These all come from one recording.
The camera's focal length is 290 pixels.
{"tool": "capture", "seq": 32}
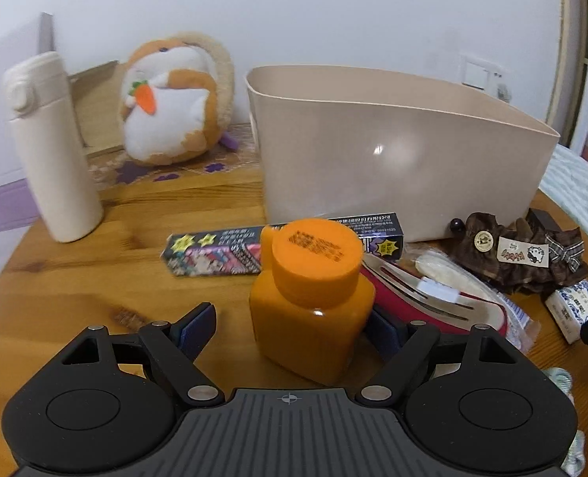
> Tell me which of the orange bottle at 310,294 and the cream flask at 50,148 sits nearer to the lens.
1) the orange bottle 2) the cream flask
1) the orange bottle
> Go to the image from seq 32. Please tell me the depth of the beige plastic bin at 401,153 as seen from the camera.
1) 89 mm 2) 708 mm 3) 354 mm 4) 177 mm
4) 177 mm
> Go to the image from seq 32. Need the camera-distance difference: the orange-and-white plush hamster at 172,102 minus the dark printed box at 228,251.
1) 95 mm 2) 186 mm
1) 95 mm
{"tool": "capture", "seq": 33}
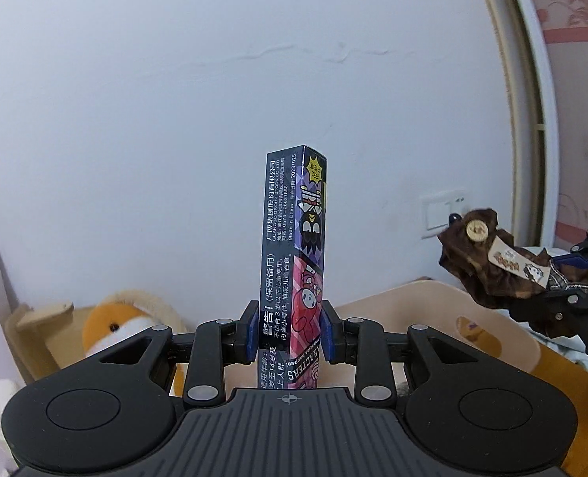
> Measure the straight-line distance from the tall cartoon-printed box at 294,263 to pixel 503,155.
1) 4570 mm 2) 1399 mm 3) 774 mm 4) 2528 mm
3) 774 mm
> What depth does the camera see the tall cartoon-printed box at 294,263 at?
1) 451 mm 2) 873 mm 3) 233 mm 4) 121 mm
4) 121 mm
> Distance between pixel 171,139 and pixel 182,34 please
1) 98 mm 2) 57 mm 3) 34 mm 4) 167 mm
4) 167 mm
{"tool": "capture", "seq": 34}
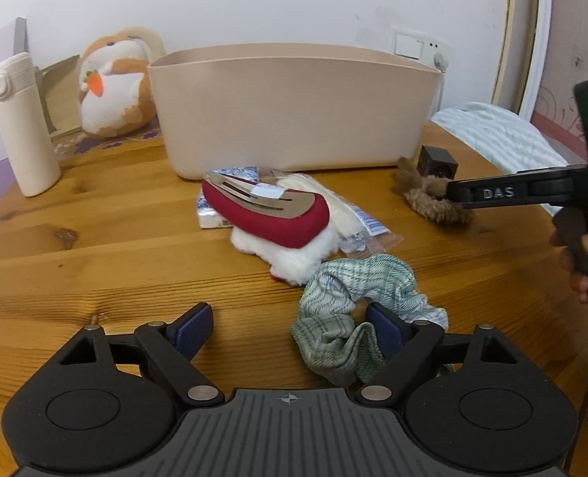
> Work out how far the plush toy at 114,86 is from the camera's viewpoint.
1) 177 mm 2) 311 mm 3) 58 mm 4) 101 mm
2) 311 mm
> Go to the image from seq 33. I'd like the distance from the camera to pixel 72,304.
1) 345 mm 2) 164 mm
1) 345 mm
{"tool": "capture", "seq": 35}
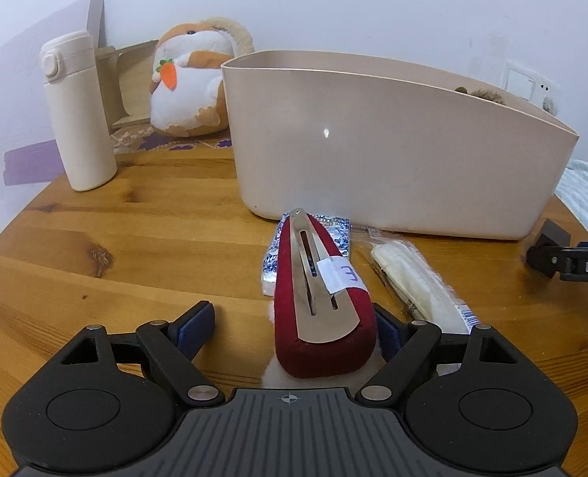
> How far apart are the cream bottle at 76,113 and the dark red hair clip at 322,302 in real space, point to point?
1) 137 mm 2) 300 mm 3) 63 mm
2) 300 mm
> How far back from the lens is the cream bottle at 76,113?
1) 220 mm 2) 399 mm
1) 220 mm
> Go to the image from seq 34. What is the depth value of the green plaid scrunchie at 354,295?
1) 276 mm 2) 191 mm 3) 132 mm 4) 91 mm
3) 132 mm
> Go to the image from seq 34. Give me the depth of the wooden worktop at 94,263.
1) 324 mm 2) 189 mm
2) 189 mm
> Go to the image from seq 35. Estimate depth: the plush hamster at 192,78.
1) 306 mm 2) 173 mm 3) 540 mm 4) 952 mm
1) 306 mm
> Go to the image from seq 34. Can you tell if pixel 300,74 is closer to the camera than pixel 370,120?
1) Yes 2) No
1) Yes
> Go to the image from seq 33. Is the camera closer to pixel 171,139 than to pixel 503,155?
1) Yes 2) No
1) Yes
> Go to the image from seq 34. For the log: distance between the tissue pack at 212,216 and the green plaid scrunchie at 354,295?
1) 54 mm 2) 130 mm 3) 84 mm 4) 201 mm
2) 130 mm
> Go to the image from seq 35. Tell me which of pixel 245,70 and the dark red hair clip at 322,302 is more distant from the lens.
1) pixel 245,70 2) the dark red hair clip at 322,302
1) pixel 245,70
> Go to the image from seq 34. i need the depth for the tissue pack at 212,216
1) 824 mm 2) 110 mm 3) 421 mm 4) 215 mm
4) 215 mm
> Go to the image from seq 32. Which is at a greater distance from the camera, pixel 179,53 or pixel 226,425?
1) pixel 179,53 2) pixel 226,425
1) pixel 179,53
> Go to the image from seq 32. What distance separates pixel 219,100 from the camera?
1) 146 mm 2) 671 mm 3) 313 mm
3) 313 mm
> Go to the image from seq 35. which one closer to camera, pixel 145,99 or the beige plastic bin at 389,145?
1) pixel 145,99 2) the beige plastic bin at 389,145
2) the beige plastic bin at 389,145
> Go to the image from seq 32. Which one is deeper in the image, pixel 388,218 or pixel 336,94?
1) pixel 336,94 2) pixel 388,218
1) pixel 336,94
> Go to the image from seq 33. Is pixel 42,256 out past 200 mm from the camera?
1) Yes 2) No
1) Yes
